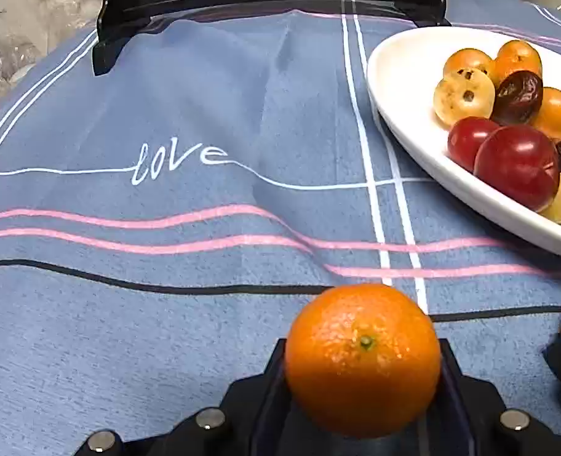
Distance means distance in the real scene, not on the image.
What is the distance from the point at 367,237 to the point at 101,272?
0.401 feet

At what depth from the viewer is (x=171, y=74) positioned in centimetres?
28.2

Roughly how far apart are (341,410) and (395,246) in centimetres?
9.0

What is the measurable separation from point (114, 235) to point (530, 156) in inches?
7.40

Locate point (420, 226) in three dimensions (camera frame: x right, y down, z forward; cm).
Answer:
(6.3, -0.1, 16.3)

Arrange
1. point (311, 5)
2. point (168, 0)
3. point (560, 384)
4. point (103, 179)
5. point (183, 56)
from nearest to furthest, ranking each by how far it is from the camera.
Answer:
1. point (560, 384)
2. point (103, 179)
3. point (183, 56)
4. point (168, 0)
5. point (311, 5)

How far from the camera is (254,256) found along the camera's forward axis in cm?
14.7

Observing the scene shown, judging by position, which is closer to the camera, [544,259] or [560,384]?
[560,384]

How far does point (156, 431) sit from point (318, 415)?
0.063 meters

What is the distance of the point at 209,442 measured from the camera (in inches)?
2.74

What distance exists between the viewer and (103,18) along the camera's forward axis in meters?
0.310

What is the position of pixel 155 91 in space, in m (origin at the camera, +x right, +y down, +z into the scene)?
(-0.099, -0.102, 0.264)

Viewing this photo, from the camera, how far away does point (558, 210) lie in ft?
0.455

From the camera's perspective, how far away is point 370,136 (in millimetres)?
203

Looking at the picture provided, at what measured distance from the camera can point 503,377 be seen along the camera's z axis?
11.5cm

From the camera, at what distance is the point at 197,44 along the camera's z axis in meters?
0.318

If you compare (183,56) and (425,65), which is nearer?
(425,65)

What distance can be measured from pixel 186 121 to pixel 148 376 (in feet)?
0.503

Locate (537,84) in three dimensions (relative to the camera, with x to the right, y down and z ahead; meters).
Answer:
(0.148, -0.091, 0.177)

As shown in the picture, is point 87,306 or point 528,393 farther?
point 87,306

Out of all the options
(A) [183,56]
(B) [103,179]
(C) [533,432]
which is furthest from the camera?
(A) [183,56]

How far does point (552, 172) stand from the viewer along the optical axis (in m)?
0.122

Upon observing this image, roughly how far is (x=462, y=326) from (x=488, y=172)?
6.3 cm
